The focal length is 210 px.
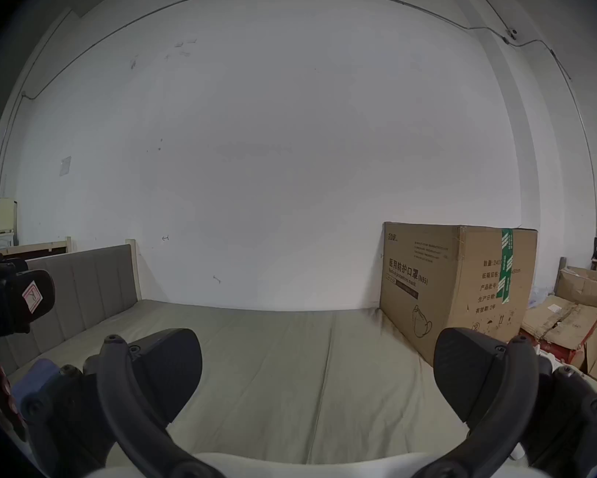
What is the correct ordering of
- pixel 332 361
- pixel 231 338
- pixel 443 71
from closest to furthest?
pixel 332 361 → pixel 231 338 → pixel 443 71

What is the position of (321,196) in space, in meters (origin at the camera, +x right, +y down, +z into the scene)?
(0.122, -0.223, 1.084)

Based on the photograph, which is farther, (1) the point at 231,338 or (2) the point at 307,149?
(2) the point at 307,149

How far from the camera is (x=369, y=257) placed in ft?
3.651

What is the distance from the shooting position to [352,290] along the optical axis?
1.126m

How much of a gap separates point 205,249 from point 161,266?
1.108 ft

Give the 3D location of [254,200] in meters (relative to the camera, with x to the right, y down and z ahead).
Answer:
(-0.236, -0.201, 1.086)

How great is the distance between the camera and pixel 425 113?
1013 mm

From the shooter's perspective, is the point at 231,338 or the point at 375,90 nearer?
the point at 231,338

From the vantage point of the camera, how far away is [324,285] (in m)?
1.123

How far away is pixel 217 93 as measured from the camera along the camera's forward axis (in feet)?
3.372

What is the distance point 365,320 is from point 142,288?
138.5cm

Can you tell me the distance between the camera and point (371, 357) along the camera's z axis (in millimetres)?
653

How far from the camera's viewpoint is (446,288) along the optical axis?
0.543m

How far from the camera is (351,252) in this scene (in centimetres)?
111.0

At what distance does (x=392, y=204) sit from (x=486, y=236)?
631mm

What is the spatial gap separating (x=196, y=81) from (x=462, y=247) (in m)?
1.673

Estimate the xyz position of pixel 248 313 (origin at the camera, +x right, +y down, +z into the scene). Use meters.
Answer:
(-0.272, 0.402, 1.064)

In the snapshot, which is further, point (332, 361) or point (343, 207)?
point (343, 207)

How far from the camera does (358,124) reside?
1.042 meters

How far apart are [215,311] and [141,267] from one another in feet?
1.982

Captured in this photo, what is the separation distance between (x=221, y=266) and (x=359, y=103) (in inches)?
48.56

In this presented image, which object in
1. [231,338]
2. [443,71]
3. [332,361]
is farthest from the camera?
[443,71]
